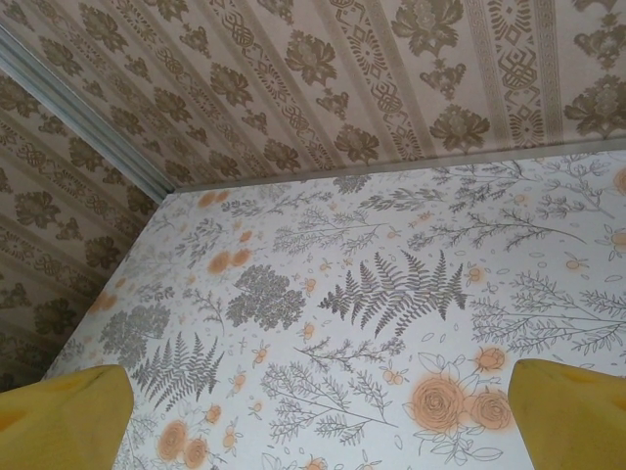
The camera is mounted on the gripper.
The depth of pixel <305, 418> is 35.5 cm.
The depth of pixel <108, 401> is 8.4 cm.
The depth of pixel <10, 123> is 63.4 cm.
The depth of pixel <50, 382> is 8.2 cm.
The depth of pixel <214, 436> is 39.2 cm.
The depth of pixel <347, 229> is 47.8 cm.
